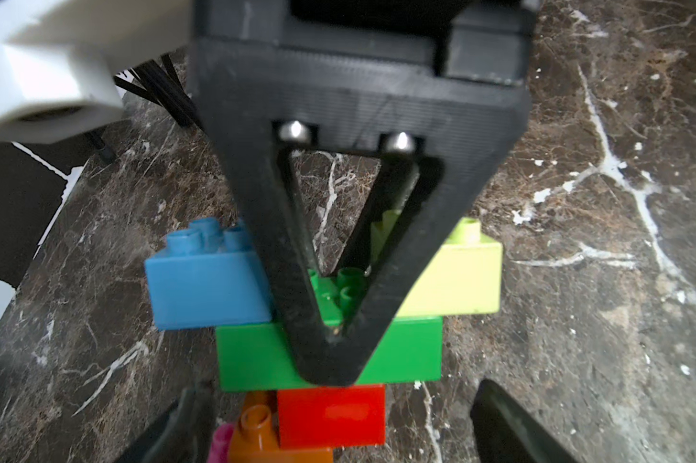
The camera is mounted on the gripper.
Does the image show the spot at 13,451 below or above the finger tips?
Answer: Below.
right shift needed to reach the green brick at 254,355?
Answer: No.
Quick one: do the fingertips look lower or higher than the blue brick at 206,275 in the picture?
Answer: Lower.
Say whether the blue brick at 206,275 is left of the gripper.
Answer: Yes.
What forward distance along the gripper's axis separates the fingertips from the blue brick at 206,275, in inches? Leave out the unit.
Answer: 0.2
